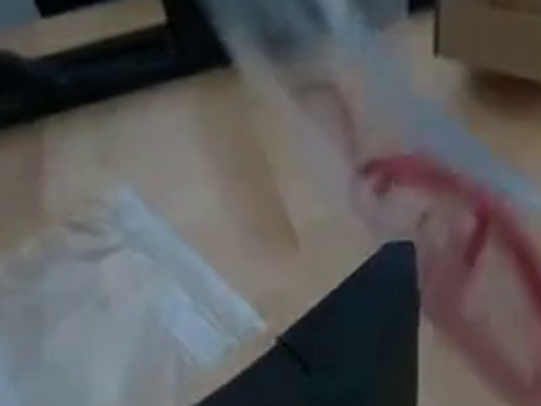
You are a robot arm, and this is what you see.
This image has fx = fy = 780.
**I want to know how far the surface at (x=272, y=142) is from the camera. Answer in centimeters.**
Looks like 63.0cm.

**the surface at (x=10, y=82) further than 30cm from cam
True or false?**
true

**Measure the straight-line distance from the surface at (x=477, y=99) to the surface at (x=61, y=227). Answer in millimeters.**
My estimate is 332mm.

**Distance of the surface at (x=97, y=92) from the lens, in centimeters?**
That's 72.2cm.

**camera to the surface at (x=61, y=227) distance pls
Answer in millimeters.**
Roughly 612mm from the viewpoint.

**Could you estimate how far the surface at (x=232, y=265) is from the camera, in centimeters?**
Close to 54.5cm.

